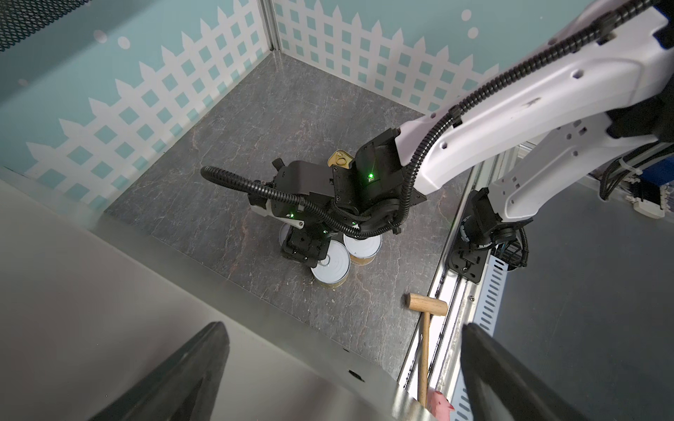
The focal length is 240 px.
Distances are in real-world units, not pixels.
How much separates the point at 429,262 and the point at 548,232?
0.287m

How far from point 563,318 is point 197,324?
627 mm

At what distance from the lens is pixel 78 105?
454 millimetres

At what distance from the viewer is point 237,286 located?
46.3 centimetres

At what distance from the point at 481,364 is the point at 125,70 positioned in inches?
28.50

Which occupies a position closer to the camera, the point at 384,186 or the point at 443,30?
the point at 384,186

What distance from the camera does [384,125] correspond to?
25.79 inches

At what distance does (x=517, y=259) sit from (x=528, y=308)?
9.0cm

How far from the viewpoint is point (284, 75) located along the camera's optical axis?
0.732 m

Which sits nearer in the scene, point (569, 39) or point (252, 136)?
point (569, 39)

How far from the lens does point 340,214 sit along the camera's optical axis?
0.274 metres

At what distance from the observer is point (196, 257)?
493 millimetres

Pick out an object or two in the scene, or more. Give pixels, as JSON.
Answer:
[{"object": "gold SPAM tin", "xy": [339, 159]}]

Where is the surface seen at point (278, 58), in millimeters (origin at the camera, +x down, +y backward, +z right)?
(-440, -767, -207)

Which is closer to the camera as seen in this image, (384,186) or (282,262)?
(384,186)

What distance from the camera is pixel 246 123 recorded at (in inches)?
25.55

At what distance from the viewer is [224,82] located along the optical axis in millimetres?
717

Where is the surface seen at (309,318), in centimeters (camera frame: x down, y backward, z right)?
(20.8, -45.3, -6.2)
